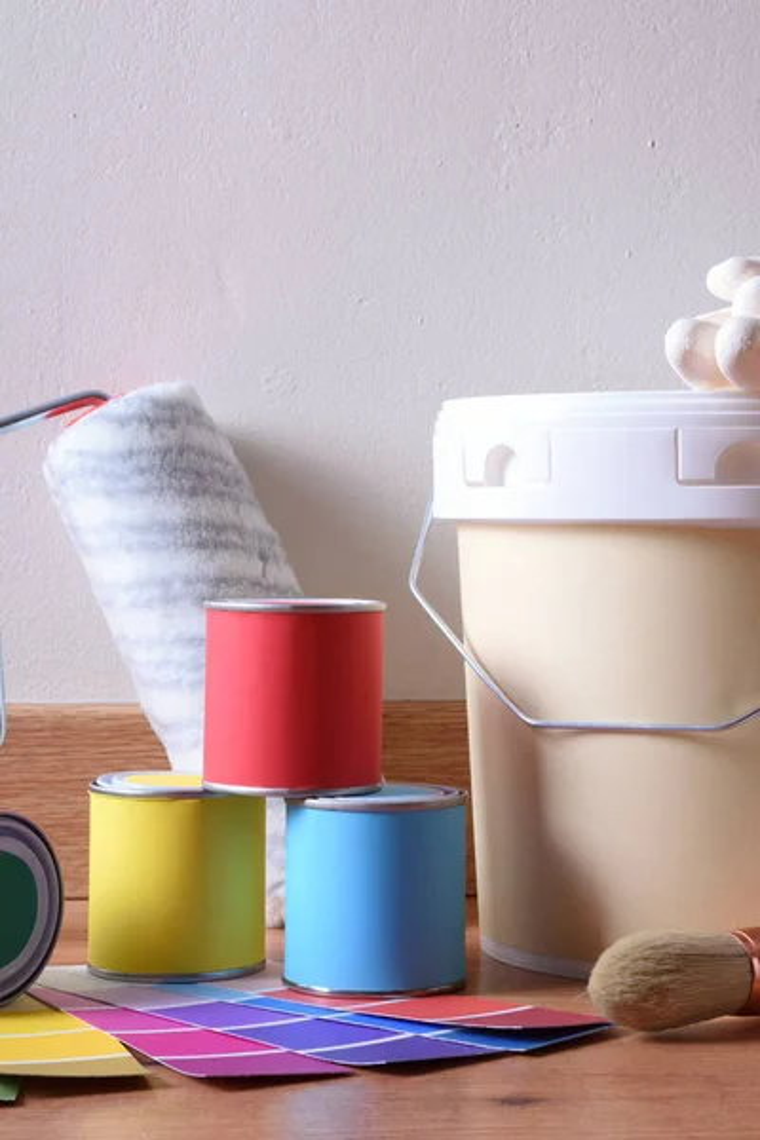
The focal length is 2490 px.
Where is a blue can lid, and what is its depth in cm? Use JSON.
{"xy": [392, 798], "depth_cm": 101.0}
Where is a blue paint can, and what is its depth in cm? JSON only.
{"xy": [377, 892], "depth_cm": 100.2}
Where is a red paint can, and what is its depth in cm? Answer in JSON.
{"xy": [293, 696], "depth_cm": 102.2}
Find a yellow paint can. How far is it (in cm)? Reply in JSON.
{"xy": [173, 878], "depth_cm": 103.1}
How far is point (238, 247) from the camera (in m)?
1.234
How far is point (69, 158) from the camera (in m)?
1.228
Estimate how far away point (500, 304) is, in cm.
123.9
